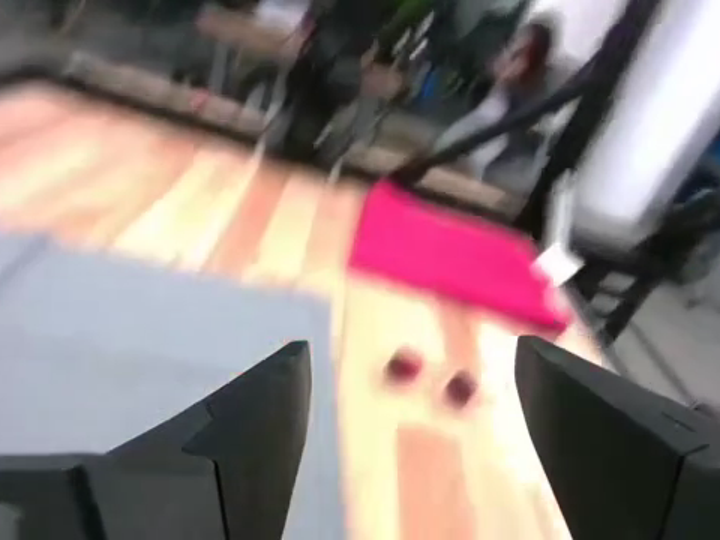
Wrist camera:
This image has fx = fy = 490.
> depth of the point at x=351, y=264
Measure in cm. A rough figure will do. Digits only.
49
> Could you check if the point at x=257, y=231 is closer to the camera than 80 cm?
Yes
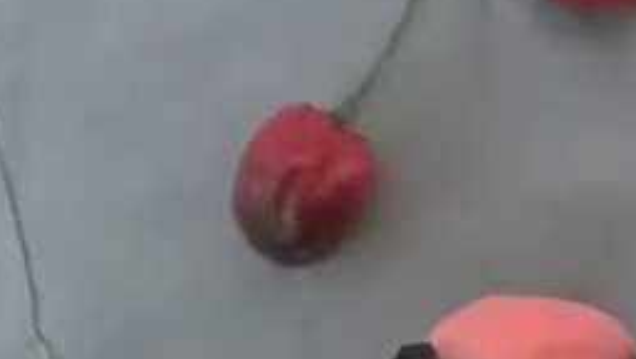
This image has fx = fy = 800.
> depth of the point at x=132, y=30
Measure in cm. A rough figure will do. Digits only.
15
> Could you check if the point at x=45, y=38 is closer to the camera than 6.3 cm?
No
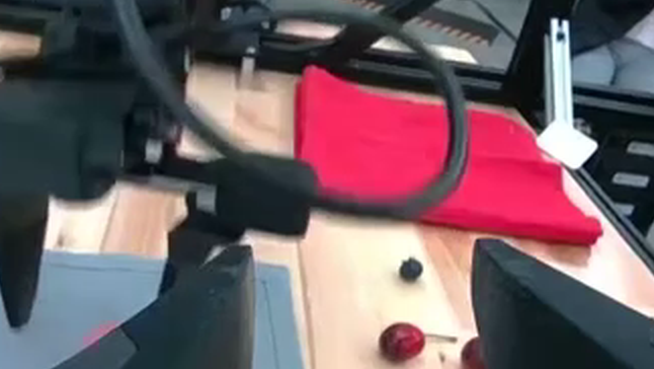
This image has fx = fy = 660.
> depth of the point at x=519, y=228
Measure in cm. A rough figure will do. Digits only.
51
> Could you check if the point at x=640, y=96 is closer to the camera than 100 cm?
Yes
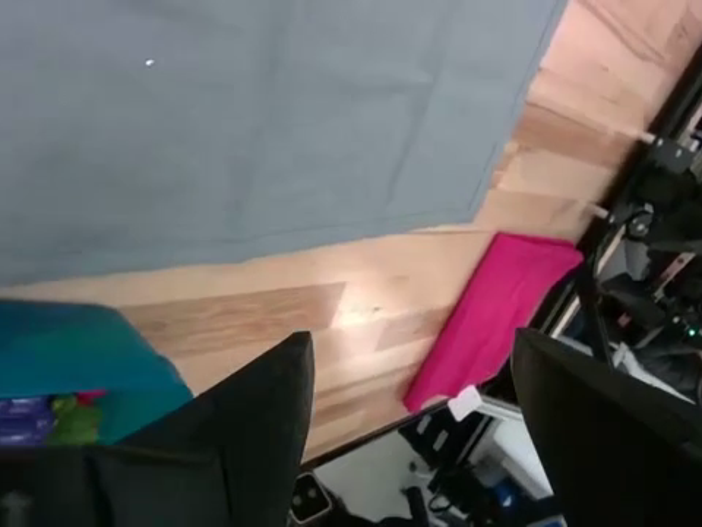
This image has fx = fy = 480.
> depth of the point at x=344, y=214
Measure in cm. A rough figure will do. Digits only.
32
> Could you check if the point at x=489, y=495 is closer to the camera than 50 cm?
No
